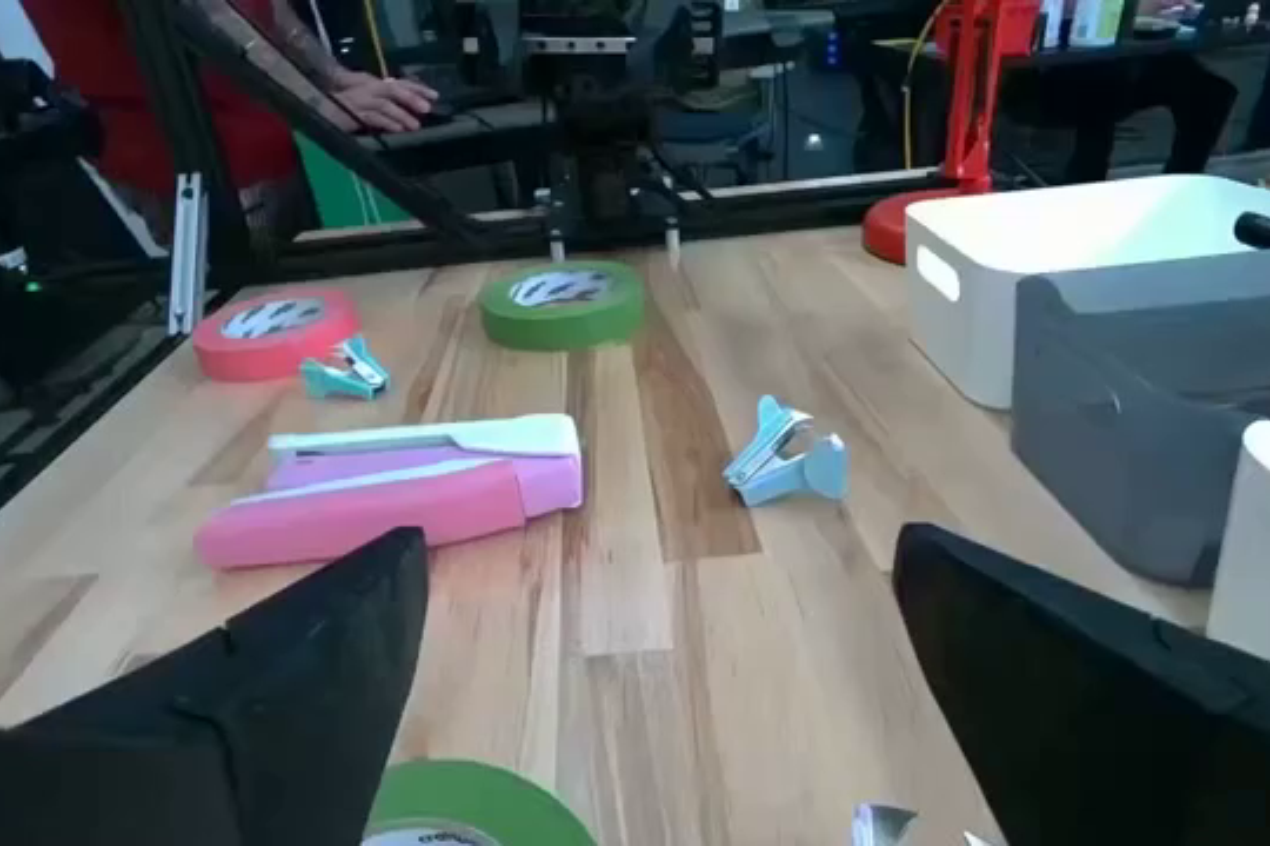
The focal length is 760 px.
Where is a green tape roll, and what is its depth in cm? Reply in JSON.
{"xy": [565, 306], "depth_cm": 54.5}
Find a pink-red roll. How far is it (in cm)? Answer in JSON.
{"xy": [271, 330], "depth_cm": 55.6}
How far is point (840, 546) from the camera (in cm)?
33.1
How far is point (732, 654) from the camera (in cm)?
28.6
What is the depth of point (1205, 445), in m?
0.257
